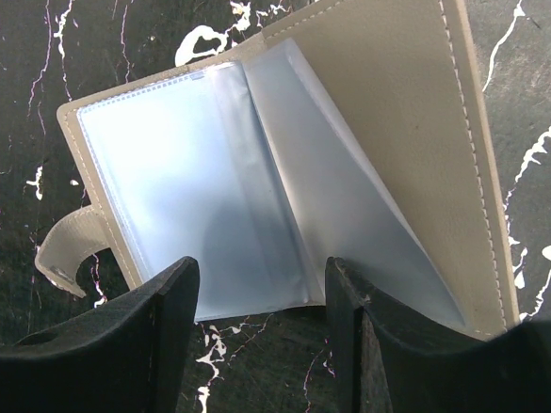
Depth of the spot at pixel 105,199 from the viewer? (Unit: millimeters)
Approx. 166 mm
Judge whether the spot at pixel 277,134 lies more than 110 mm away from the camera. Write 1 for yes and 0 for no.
1
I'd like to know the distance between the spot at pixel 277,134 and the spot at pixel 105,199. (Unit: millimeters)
Approx. 77 mm
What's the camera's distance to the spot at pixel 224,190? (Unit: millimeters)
Approx. 154 mm
